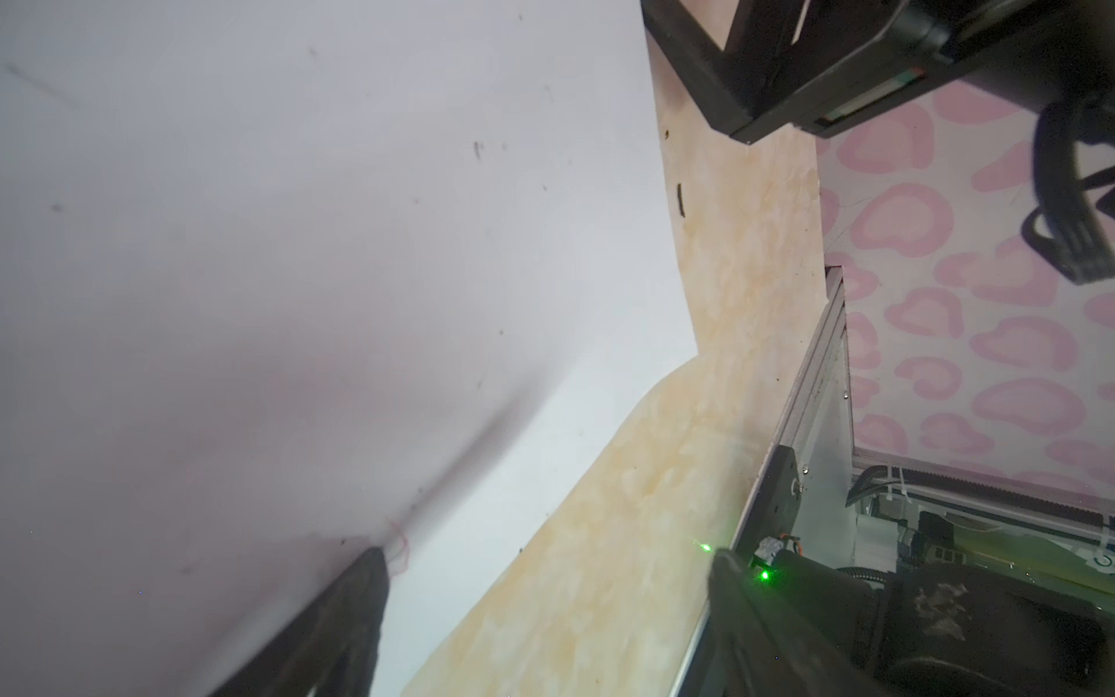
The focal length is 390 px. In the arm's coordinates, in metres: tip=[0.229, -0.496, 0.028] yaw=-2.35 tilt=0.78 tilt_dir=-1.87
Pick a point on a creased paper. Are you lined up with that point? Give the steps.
Creased paper: at (302, 272)
Spot straight below the gripper: (489, 532)
Gap right in the image ≈ -0.041 m
Gap up in the image ≈ 0.067 m
Image right, in the arm's axes = (cos(yaw), sin(yaw)) = (cos(-2.35), sin(-2.35)) = (-0.703, -0.711)
Image up, in the arm's axes = (-sin(yaw), cos(yaw)) = (0.711, -0.703)
Move = gap right * image right + gap up * image up = -0.041 * (-0.703, -0.711) + 0.067 * (0.711, -0.703) = (0.076, -0.018) m
Target = tip + move = (0.229, -0.496) + (0.076, -0.018) = (0.305, -0.514) m
Distance to move = sqrt(0.076^2 + (-0.018)^2) = 0.078 m
Lined up (within 0.02 m)? 0.078 >= 0.02, so no
